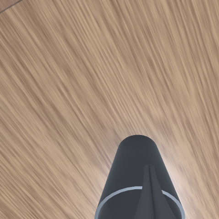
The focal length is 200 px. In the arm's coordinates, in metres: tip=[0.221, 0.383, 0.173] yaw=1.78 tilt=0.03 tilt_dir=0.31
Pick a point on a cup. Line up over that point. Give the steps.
Cup: pixel (133, 178)
Going straight down, the gripper lands at: (141, 101)
Offset right in the picture ≈ -0.010 m
Offset up in the picture ≈ -0.038 m
Picture right, in the arm's axes = (cos(yaw), sin(yaw)) = (cos(1.78), sin(1.78)) = (-0.208, 0.978)
Picture up, in the arm's axes = (-sin(yaw), cos(yaw)) = (-0.978, -0.208)
Move = offset right × picture right + offset up × picture up = -0.010 × (-0.208, 0.978) + (-0.038) × (-0.978, -0.208) = (0.039, -0.002) m
Goal = tip + move = (0.221, 0.383) + (0.039, -0.002) = (0.260, 0.381) m
Distance to move = √(0.039² + (-0.002)²) = 0.039 m
Already lined up (within 0.02 m)? 0.039 ≥ 0.02, so no
